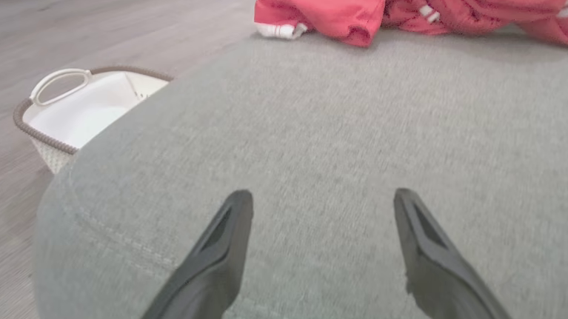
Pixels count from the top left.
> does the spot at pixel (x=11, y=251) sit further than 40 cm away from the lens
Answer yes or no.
Yes.
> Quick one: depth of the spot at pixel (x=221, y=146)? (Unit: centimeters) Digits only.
21.6
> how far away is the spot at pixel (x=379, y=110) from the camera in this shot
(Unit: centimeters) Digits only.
23.4
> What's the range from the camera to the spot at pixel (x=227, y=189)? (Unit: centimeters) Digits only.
19.2
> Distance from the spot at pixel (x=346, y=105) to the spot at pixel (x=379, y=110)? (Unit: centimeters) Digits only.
2.2
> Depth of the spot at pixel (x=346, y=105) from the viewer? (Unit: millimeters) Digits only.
239
